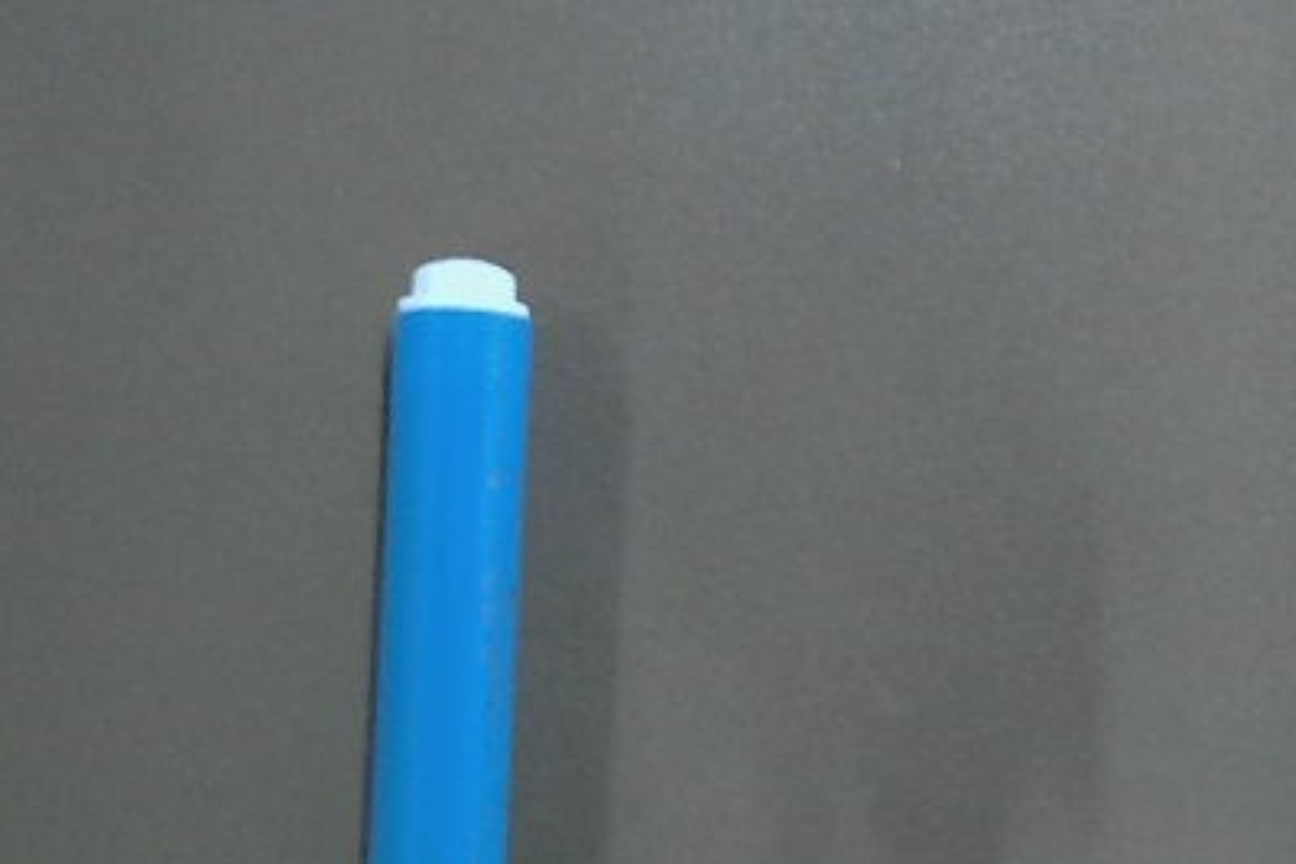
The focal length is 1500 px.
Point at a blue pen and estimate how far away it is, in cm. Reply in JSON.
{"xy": [466, 336], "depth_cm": 16.7}
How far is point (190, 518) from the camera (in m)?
0.179
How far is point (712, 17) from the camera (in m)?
0.182
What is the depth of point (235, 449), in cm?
17.9
